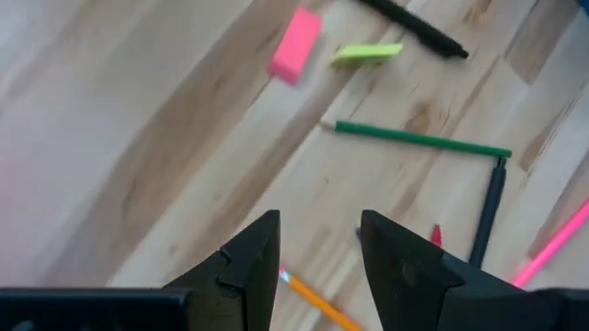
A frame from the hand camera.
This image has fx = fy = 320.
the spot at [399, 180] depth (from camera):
25.1 cm.
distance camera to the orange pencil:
23.2 cm.
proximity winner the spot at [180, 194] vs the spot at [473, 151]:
The spot at [180, 194].
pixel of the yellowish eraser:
[366, 51]
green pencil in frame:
Yes.
